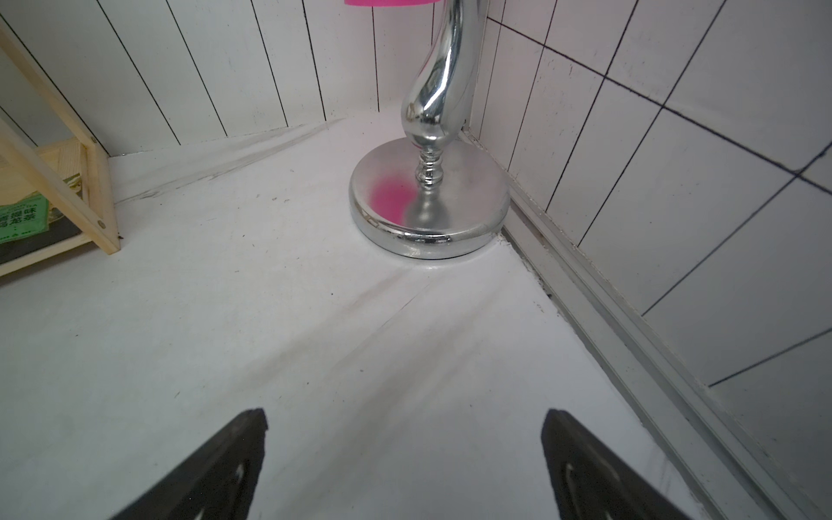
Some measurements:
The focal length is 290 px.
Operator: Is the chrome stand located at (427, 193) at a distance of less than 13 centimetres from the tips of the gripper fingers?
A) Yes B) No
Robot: B)
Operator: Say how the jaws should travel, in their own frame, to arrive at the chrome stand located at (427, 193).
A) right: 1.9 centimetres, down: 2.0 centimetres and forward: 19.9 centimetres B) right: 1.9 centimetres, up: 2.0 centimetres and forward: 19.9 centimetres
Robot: B)
